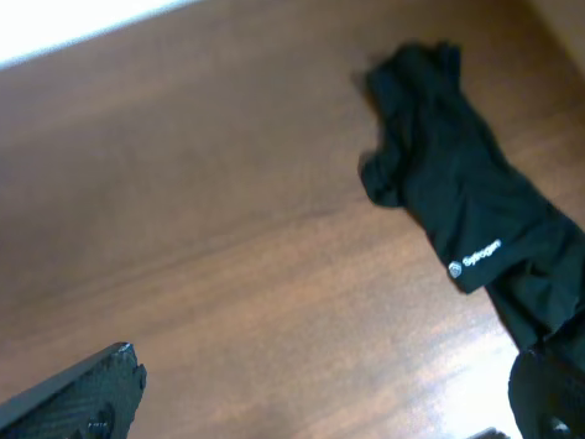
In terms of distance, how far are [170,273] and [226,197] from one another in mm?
123

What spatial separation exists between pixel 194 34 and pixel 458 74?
40.7cm

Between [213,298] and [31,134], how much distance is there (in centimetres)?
36.8

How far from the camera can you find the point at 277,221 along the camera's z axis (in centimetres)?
53.3

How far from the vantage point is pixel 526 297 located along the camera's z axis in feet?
1.44

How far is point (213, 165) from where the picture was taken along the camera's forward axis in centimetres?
56.6

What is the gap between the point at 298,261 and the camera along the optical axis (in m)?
0.52

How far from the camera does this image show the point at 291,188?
54.6cm

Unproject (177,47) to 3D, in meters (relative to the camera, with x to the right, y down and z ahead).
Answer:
(-0.176, -0.266, 0.633)

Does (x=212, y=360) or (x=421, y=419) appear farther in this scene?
(x=212, y=360)

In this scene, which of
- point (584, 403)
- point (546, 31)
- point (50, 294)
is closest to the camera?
point (584, 403)

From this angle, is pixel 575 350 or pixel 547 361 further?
pixel 575 350

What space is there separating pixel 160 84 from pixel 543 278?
583mm

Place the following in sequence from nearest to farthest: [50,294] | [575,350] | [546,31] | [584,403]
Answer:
[584,403], [575,350], [50,294], [546,31]

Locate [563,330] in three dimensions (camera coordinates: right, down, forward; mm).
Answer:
(312, 128, 435)

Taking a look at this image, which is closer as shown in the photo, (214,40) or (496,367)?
(496,367)

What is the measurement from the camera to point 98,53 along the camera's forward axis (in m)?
0.64

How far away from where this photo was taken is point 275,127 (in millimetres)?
577

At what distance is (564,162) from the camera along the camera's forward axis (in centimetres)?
52.5

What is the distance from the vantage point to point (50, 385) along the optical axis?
73mm

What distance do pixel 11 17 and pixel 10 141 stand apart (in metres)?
0.17

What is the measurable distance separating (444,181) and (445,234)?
6.7cm

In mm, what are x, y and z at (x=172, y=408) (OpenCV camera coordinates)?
(-138, 219, 475)
